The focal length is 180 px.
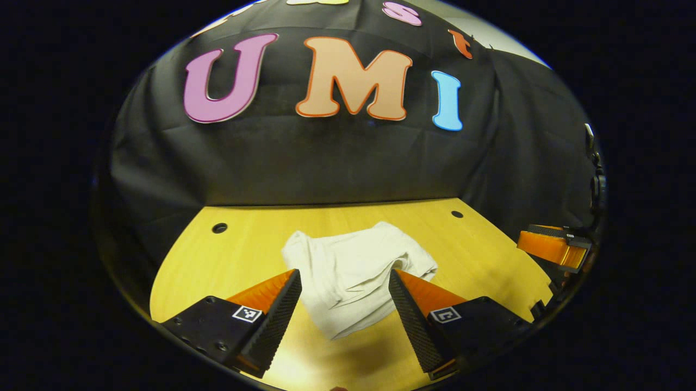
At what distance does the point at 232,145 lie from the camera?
1.136ft

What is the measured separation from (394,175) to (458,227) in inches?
10.97

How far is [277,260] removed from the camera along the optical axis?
0.324 meters

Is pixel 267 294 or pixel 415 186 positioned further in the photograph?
pixel 415 186

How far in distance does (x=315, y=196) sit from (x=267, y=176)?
0.481 feet

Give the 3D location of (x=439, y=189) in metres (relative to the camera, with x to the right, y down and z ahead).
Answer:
(0.335, -0.036, 0.570)

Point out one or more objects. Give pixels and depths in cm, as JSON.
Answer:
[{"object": "yellow wooden table", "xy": [229, 260], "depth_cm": 29.8}, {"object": "white trousers", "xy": [355, 268], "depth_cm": 25.9}]

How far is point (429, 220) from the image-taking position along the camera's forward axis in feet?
1.607

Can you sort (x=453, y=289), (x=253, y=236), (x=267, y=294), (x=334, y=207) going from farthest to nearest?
1. (x=334, y=207)
2. (x=253, y=236)
3. (x=453, y=289)
4. (x=267, y=294)

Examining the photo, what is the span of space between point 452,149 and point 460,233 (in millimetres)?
305

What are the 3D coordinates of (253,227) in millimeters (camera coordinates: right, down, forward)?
(-245, 87, 405)

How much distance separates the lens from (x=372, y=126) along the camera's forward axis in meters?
0.390

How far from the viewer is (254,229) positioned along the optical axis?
398 mm

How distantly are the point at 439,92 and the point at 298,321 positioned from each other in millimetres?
676

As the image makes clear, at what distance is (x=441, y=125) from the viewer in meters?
0.413

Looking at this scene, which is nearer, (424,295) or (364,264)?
(424,295)

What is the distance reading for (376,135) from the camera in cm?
40.7

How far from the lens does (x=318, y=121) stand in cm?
36.0
